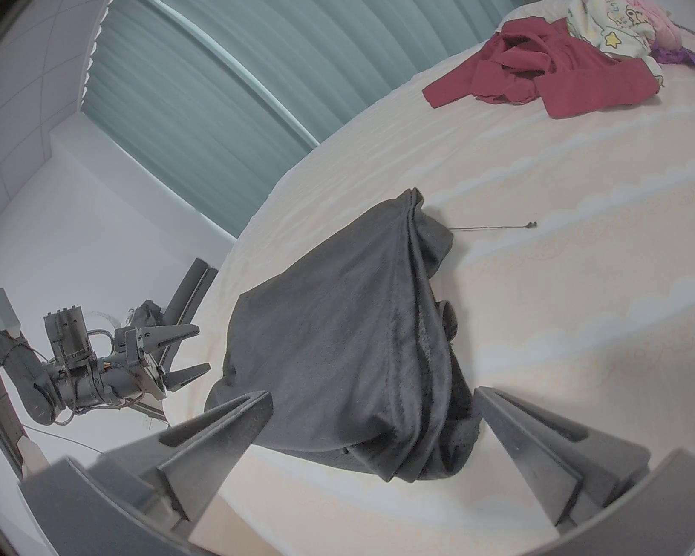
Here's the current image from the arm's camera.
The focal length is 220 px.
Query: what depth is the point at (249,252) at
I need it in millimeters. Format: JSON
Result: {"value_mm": 650}
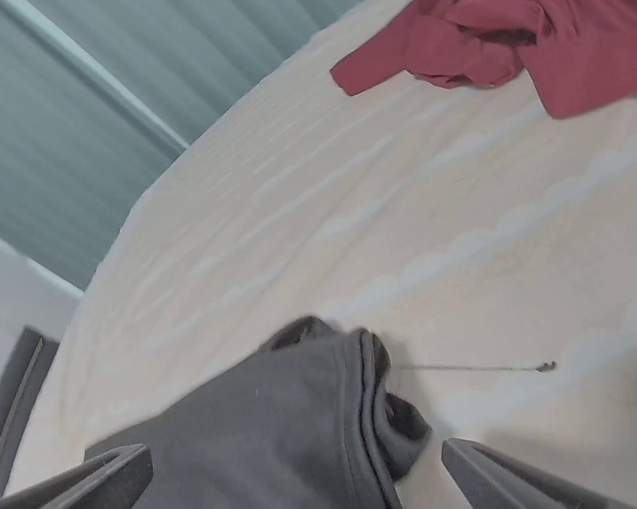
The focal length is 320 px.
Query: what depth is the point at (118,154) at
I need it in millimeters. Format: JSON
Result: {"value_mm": 1471}
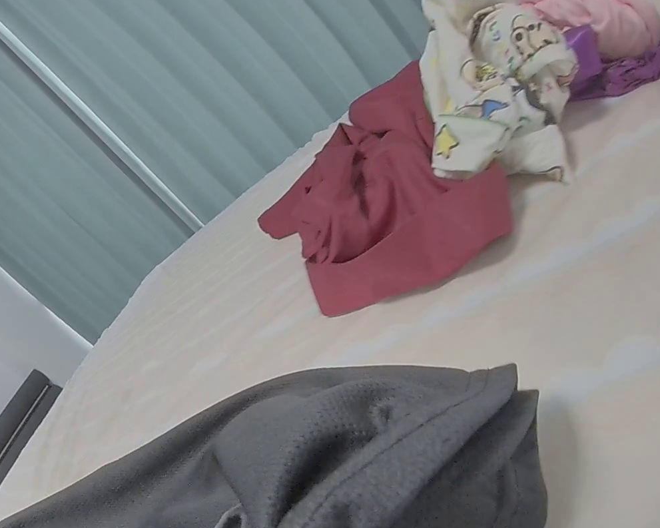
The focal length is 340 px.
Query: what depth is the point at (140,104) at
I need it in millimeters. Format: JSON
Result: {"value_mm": 1422}
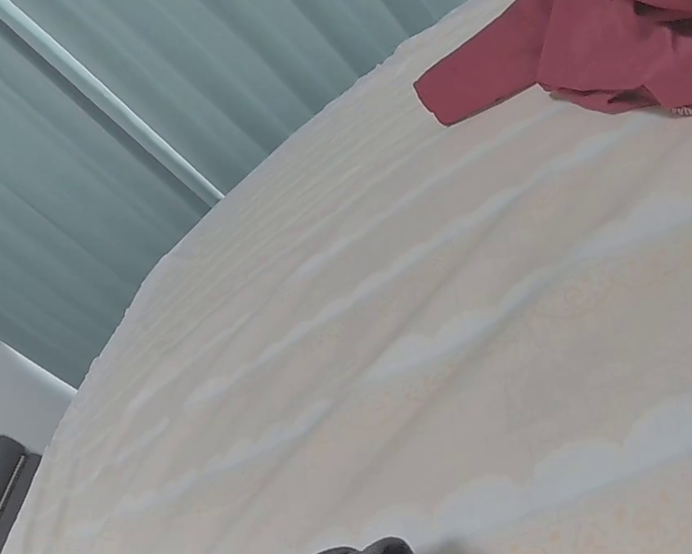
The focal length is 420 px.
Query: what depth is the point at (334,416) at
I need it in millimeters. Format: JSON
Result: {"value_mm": 176}
